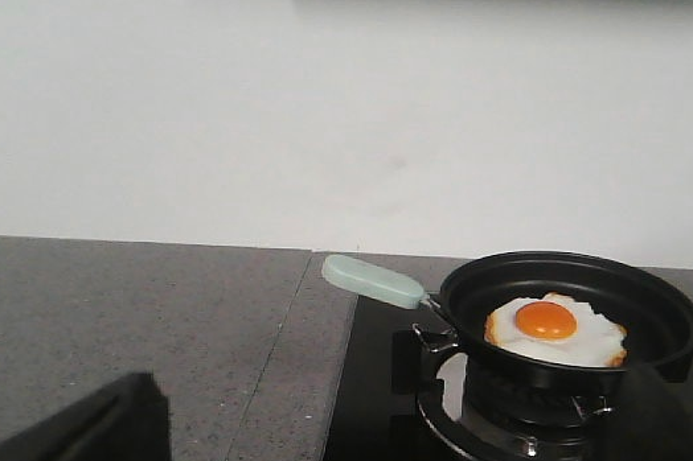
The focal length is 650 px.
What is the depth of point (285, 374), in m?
0.50
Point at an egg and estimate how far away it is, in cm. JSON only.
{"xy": [557, 330], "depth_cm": 41.4}
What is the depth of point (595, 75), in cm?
62.5
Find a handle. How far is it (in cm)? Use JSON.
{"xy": [373, 279], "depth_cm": 39.1}
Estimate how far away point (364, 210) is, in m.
0.69
